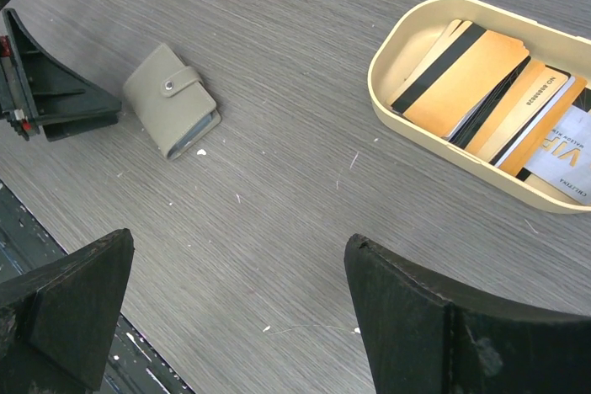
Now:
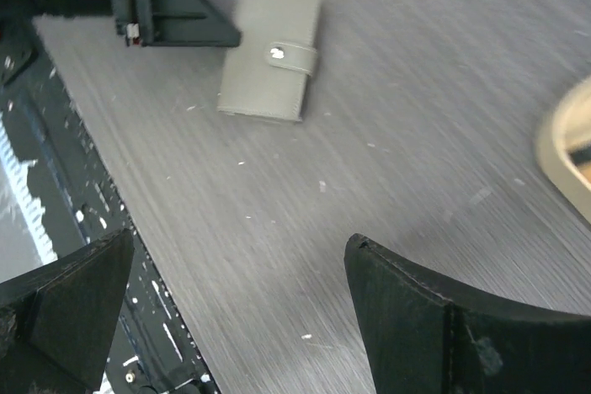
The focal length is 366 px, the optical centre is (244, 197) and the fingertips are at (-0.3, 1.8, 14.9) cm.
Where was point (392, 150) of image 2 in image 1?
[279, 150]
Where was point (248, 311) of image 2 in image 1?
[213, 326]
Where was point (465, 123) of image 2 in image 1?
[324, 111]
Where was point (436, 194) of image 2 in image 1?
[323, 171]
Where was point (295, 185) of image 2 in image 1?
[217, 205]
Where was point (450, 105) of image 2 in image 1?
[308, 102]
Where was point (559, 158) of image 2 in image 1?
[385, 112]
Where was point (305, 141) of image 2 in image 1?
[214, 167]
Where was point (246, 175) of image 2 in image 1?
[177, 211]
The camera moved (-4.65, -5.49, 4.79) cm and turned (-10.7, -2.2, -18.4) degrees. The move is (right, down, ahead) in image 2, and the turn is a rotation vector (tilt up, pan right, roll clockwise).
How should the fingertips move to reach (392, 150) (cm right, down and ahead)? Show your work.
In image 1: (279, 150)
Lens distortion: small
Without the rotation = (279, 150) rotated by (10.7, 2.2, 18.4) degrees = (320, 95)
Disparity in x = 320 − 392 = -72 px
Pixels from centre = 320 − 244 = 76 px
Depth = (focal length × move right − pixels from centre × move ahead) / disparity = (366 × (-4.65) − 76 × 4.79) / (-72) = (-1701.9 − 364.04) / (-72) = -2065.94 / (-72) = 28.7 cm
Right of the camera = (x − centre x) × depth / focal length = (392 − 244) × 28.7 / 366 = 11.6 cm
Down from the camera = (y − centre y) × depth / focal length = (150 − 197) × 28.7 / 366 = -3.7 cm
From the fingertips = (right, down, depth) − fingertips = (11.6, -3.7, 28.7) − (-0.3, 1.8, 14.9) = (11.9, -5.5, 13.8) cm
Between the fingers? no
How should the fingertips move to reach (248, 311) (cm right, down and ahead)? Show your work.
In image 1: (213, 326)
Lens distortion: small
Without the rotation = (213, 326) rotated by (10.7, 2.2, 18.4) degrees = (201, 241)
Disparity in y = 241 − 311 = -70 px
Pixels from centre = 241 − 197 = 44 px
Depth = (focal length × move down − pixels from centre × move ahead) / disparity = (366 × (-5.49) − 44 × 4.79) / (-70) = (-2009.34 − 210.76) / (-70) = -2220.1 / (-70) = 31.7 cm
Right of the camera = (x − centre x) × depth / focal length = (248 − 244) × 31.7 / 366 = 0.3 cm
Down from the camera = (y − centre y) × depth / focal length = (311 − 197) × 31.7 / 366 = 9.9 cm
From the fingertips = (right, down, depth) − fingertips = (0.3, 9.9, 31.7) − (-0.3, 1.8, 14.9) = (0.6, 8.1, 16.8) cm
Between the fingers? no
